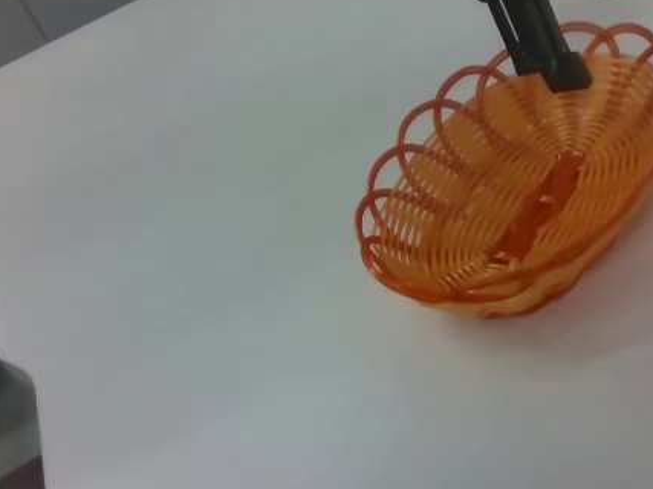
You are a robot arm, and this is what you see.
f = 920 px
Distance, the surface at (439, 179) to the surface at (526, 459)?
15.1 cm

Check whether the distance from the camera to the surface at (552, 130) exceeds 24 cm. True or false?
true

How far off is the surface at (526, 459) from whoever took this picture?
36.4 cm

How far from the camera would you say the surface at (516, 116) is?
45.2 cm

